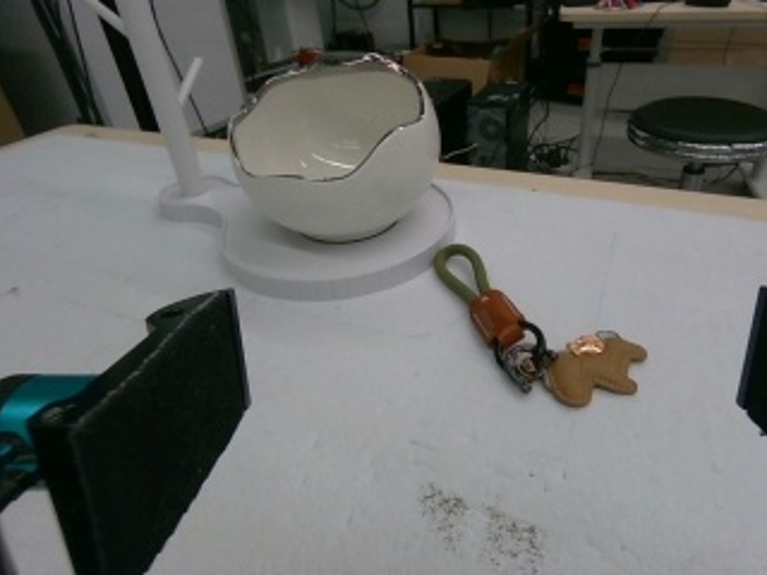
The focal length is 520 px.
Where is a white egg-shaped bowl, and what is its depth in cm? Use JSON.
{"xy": [336, 130], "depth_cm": 39.0}
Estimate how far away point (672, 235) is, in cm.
36.9
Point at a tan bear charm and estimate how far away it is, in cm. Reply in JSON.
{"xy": [590, 365], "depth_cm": 25.9}
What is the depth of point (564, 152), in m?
2.41
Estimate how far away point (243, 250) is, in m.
0.35
